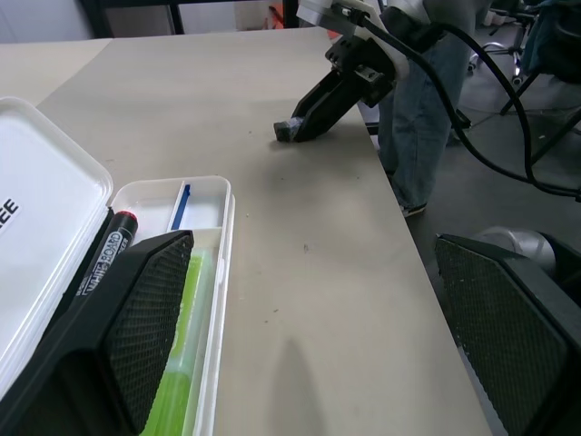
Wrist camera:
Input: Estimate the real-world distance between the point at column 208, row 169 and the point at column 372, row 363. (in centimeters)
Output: roughly 20 cm
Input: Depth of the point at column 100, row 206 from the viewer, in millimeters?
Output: Approximately 250 mm.
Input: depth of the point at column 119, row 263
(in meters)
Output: 0.07 m or so.
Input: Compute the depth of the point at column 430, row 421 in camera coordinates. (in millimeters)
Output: Approximately 149 mm.
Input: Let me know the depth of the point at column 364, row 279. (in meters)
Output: 0.21 m from the camera.
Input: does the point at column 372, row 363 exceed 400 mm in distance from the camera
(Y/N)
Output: N
